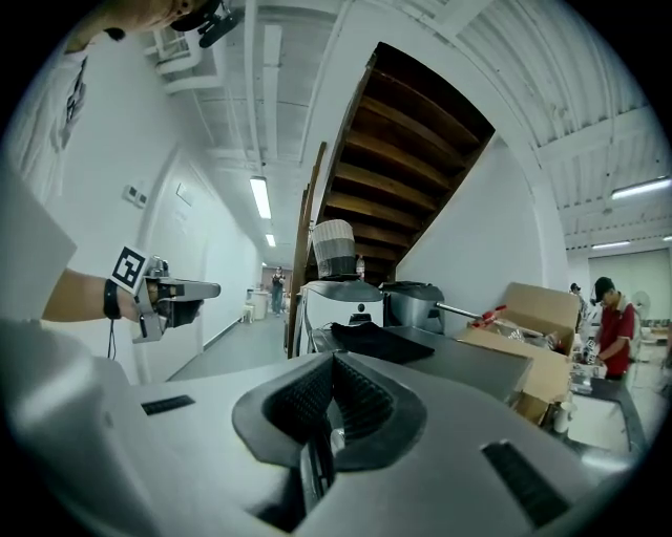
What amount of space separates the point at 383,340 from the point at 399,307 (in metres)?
0.861

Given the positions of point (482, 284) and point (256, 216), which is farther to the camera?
point (256, 216)

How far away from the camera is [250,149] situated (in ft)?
4.139

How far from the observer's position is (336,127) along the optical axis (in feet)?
3.478

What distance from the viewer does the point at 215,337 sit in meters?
2.049

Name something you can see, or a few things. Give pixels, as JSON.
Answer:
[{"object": "thin cord", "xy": [111, 340]}]

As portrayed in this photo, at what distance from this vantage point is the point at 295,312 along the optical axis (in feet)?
6.217

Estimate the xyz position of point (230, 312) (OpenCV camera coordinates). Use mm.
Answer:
(-2102, 750, 2755)

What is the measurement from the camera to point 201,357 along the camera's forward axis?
4.892 ft

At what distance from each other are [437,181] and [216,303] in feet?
10.817

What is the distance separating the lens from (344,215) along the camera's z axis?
155.7 centimetres

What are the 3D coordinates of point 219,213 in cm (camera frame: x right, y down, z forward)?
(-171.6, -89.6, 194.0)

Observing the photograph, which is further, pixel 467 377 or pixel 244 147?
pixel 244 147

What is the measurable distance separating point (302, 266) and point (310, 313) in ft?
3.345

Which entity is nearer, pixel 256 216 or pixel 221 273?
pixel 221 273

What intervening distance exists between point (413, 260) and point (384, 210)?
2.551 feet

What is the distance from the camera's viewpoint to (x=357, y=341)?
51.3 cm

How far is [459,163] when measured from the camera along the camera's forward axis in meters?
1.104
